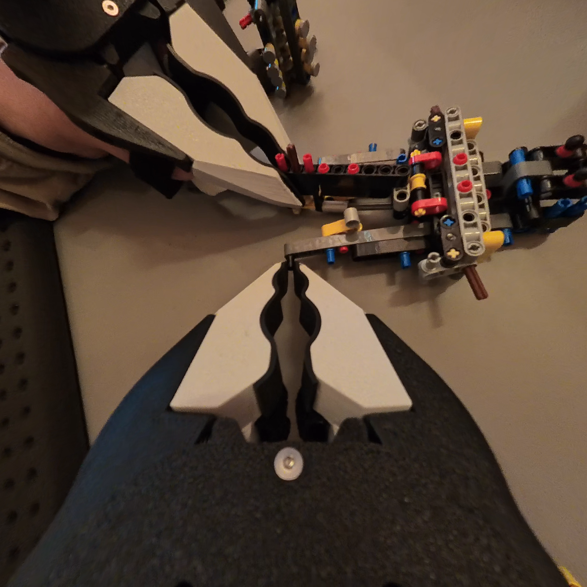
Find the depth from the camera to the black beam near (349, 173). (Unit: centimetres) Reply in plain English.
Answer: The camera is separated from the black beam near (349, 173) by 12.9 centimeters.
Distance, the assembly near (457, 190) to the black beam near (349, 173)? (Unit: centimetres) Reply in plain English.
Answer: The assembly near (457, 190) and the black beam near (349, 173) are 5.1 centimeters apart.
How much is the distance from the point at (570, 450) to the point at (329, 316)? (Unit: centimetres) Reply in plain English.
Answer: In the real scene, the point at (570, 450) and the point at (329, 316) are separated by 13.2 centimeters, point to point.
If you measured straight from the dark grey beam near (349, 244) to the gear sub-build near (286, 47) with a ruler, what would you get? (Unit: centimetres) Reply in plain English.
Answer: A string stretched from the dark grey beam near (349, 244) to the gear sub-build near (286, 47) would measure 14.5 centimeters.
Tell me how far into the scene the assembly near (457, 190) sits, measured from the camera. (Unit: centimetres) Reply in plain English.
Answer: In this image, the depth of the assembly near (457, 190) is roughly 11.4 centimeters.
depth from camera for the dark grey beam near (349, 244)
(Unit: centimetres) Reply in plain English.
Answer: The photo places the dark grey beam near (349, 244) at a depth of 14.0 centimeters.
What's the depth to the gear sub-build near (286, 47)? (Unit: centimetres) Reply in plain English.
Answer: From the viewpoint of this photo, the gear sub-build near (286, 47) is 16.6 centimeters away.
